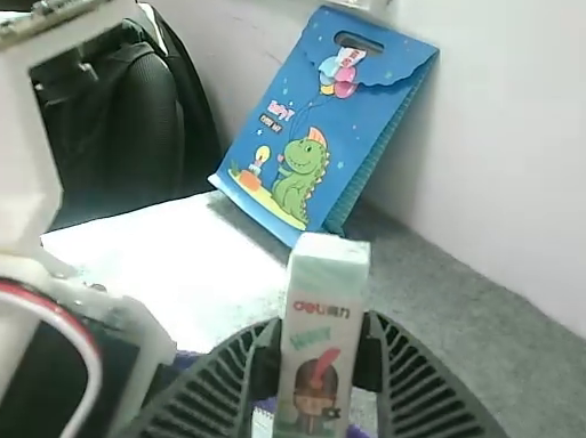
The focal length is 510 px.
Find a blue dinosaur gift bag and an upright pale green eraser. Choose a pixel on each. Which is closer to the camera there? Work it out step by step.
Blue dinosaur gift bag: at (320, 126), depth ≈ 62.4 cm
Upright pale green eraser: at (315, 378), depth ≈ 12.1 cm
Depths: 12.1 < 62.4
Answer: upright pale green eraser
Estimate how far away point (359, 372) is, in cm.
12.1
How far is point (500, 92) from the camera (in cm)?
51.0
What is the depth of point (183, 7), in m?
0.94
